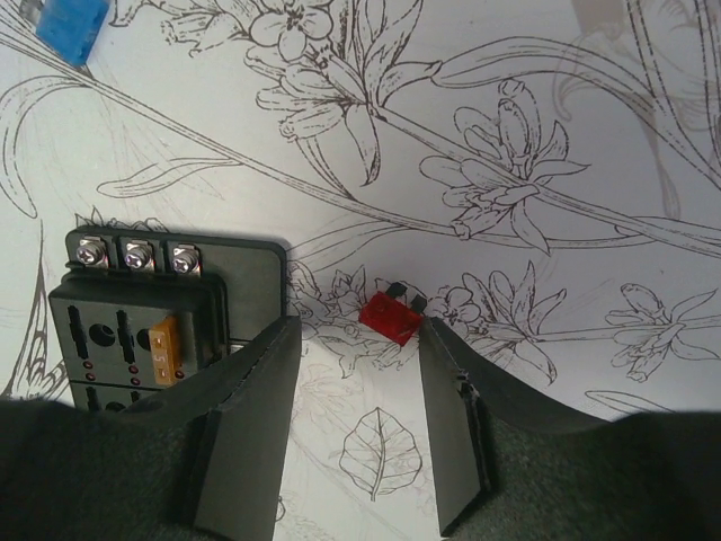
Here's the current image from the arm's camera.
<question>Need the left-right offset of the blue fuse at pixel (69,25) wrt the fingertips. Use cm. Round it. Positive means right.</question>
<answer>-7</answer>
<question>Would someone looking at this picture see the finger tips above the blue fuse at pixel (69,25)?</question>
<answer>no</answer>
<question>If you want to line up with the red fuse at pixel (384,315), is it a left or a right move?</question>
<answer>right</answer>
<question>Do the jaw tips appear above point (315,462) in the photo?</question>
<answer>yes</answer>
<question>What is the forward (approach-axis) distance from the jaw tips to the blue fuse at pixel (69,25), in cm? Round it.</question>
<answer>4</answer>
